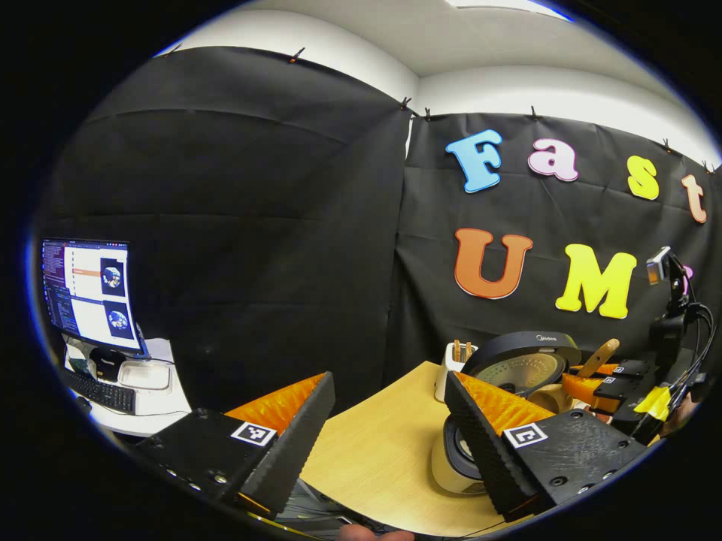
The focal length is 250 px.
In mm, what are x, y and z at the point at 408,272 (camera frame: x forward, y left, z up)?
(1030, -204, -9)

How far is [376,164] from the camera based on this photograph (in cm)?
91.0

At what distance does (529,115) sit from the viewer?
665 mm

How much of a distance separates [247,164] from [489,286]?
97.5cm

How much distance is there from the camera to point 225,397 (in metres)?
0.65

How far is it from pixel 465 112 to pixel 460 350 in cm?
130.8

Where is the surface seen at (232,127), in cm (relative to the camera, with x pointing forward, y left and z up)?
(49.6, 38.9, 45.5)

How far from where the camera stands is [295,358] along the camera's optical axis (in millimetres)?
825

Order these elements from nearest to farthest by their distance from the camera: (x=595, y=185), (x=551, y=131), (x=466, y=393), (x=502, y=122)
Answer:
(x=466, y=393), (x=595, y=185), (x=551, y=131), (x=502, y=122)

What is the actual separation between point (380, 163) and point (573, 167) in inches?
32.23

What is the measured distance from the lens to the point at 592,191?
543 millimetres

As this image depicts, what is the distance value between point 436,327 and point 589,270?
697 mm

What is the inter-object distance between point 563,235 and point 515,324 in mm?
445

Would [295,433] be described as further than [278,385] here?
No

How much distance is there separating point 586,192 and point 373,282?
3.264 ft

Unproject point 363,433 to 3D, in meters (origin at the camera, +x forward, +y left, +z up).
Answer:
(0.435, 0.013, -0.426)

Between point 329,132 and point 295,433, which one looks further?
point 329,132

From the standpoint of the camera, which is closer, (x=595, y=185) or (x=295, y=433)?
(x=295, y=433)

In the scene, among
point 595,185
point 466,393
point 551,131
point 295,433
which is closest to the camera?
point 295,433

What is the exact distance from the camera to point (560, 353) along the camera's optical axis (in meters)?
0.25

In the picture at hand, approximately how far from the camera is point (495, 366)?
0.32 m

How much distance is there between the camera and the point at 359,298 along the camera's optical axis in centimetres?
97.8

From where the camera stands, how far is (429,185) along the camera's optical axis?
0.98m
